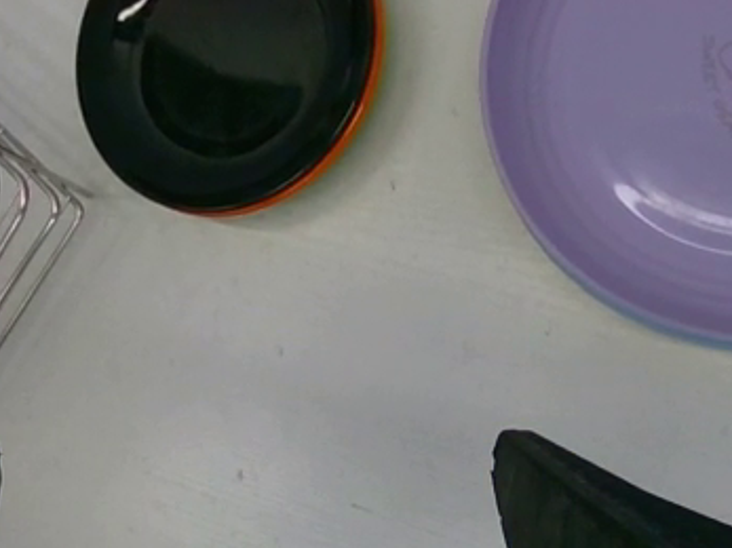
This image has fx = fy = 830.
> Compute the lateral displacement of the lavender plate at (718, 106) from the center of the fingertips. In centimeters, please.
Right by 17.6cm
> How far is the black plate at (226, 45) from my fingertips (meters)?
0.284m
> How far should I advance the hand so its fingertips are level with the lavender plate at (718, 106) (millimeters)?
179mm
